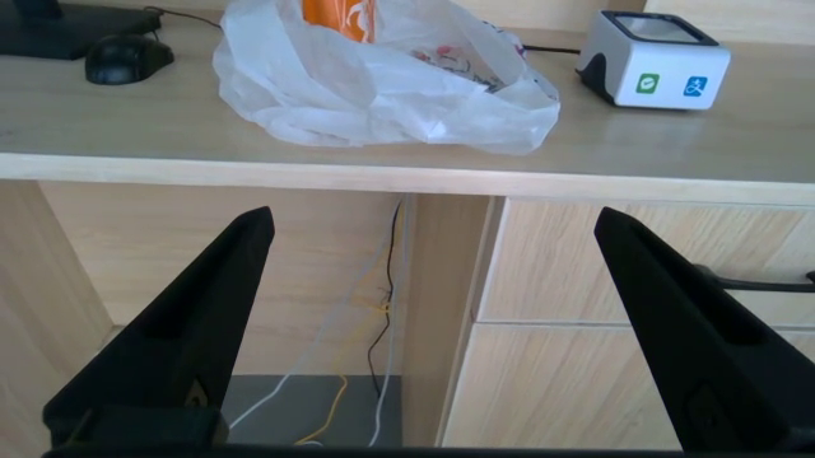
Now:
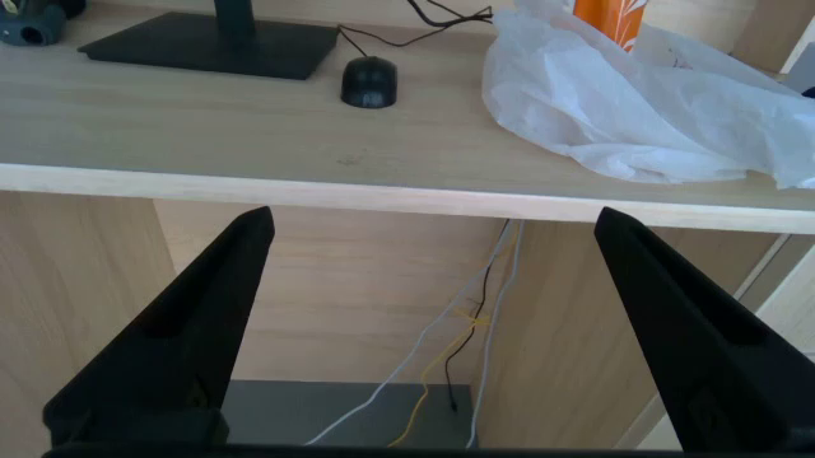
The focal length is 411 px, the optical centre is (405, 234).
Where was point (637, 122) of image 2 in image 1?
[304, 84]
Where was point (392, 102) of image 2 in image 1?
[141, 79]
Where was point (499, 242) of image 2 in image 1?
[395, 226]
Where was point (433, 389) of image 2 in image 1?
[352, 381]
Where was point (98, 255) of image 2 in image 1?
out of view
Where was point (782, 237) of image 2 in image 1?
[492, 199]
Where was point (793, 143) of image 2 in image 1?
[409, 94]
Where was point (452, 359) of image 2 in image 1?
[373, 349]
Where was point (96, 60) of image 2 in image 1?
out of view
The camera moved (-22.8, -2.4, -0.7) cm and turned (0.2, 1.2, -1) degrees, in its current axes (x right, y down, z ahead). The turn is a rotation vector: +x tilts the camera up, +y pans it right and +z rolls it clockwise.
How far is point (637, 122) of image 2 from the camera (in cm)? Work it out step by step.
Same point in image 1: (304, 84)
Lens distortion: small
Corrected for the turn = (304, 84) rotated by (-0.2, -1.2, 1) degrees = (298, 83)
Shift in x = 298 − 637 = -339 px
Pixels from centre = 298 − 405 = -107 px
Depth = (focal length × move right − pixels from centre × move ahead) / shift = (411 × (-22.8) − (-107) × (-0.7)) / (-339) = (-9370.8 − 74.9) / (-339) = -9445.7 / (-339) = 27.9 cm
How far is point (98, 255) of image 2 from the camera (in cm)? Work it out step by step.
Same point in image 1: out of view, so can't triangulate
Depth by eye ≈ 62.5 cm
